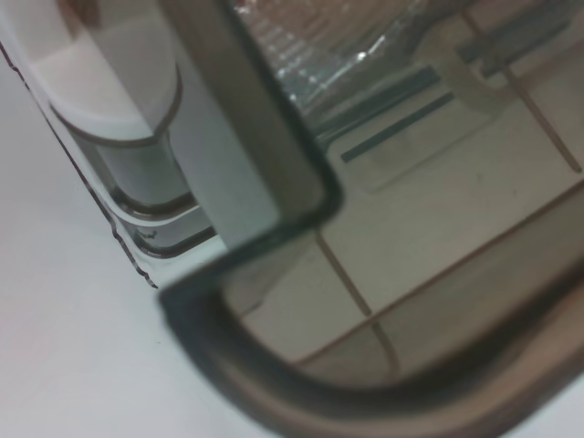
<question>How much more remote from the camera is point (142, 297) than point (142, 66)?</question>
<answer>20 cm</answer>
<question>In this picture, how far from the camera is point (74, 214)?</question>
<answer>33 cm</answer>
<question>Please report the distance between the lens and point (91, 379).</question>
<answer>32 cm</answer>
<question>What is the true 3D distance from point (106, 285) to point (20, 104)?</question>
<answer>12 cm</answer>
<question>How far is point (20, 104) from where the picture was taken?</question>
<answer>33 cm</answer>
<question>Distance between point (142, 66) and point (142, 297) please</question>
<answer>22 cm</answer>
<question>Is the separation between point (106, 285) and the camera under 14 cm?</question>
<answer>no</answer>
